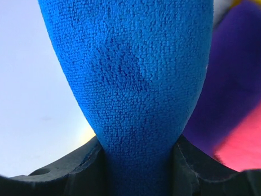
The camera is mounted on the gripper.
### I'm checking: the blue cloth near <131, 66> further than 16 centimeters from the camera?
No

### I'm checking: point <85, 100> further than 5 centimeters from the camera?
Yes

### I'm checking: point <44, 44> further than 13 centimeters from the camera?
Yes

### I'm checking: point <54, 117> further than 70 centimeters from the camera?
No

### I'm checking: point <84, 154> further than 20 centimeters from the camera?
No

